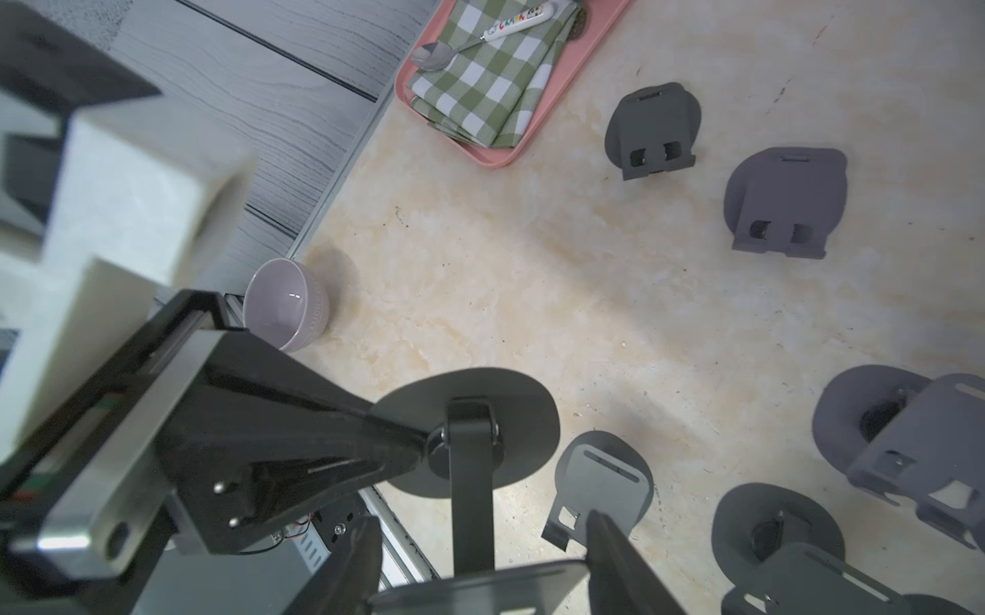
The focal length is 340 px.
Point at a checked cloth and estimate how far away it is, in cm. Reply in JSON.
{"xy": [479, 69], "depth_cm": 40.5}
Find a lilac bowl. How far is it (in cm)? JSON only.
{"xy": [286, 306], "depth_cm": 47.4}
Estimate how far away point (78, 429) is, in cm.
9.2
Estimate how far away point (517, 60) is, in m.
0.381
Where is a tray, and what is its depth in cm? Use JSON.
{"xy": [479, 158], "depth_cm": 40.6}
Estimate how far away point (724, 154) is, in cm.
31.1
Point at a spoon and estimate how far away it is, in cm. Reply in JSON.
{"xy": [431, 57], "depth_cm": 42.4}
